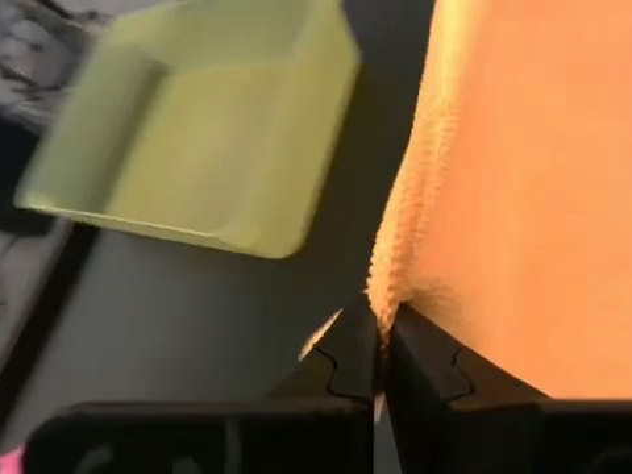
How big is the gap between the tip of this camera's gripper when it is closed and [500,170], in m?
0.150

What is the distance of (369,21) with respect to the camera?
1.060 feet

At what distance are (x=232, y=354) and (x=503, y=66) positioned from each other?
24.4 centimetres

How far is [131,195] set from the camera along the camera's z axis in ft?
1.282

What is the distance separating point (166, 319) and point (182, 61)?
0.801 feet

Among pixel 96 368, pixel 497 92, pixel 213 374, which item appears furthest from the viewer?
pixel 96 368

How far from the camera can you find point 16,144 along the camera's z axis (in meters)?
2.063

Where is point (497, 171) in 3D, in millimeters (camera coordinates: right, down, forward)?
(96, -34, 221)

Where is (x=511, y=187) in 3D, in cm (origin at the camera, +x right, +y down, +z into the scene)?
(10.2, -2.6, 21.6)

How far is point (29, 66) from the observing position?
8.501ft

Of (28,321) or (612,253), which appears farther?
(28,321)

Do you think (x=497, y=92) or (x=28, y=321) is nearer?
(x=497, y=92)

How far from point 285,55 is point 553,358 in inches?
11.54

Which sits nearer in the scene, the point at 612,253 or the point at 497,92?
the point at 612,253

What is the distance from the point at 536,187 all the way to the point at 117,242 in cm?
33.6

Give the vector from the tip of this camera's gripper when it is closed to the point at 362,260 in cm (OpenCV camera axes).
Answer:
(1.3, -0.6, 14.8)

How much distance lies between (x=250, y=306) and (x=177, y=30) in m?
0.252

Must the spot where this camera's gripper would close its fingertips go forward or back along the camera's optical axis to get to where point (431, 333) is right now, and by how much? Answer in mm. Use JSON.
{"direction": "back", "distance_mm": 29}

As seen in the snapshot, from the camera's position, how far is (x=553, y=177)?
0.210 meters

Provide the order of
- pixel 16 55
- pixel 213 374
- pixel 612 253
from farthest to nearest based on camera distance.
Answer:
pixel 16 55, pixel 213 374, pixel 612 253

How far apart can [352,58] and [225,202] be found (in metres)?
0.142

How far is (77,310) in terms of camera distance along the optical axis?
379 mm

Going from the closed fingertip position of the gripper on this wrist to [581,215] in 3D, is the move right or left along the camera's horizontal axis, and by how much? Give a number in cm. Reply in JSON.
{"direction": "right", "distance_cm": 11.3}

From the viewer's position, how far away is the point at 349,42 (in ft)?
0.998

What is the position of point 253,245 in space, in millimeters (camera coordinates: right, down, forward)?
(-37, 5, 255)

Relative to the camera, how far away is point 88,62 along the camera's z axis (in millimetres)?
402

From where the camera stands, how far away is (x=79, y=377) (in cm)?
34.7
